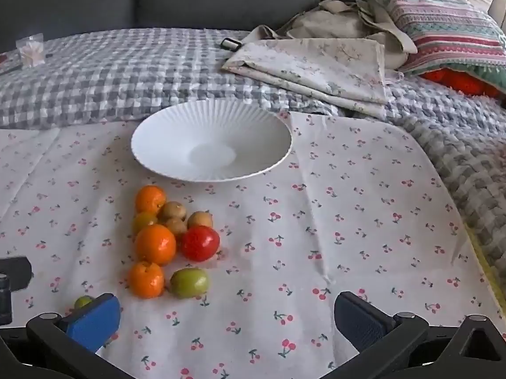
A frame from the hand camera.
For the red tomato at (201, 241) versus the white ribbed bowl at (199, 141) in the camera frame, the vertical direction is down.
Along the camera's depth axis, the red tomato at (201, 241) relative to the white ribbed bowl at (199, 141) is closer.
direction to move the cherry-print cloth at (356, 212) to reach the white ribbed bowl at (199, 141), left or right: left
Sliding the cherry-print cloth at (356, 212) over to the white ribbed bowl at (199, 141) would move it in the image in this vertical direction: up.
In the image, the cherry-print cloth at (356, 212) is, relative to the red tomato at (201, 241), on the right.
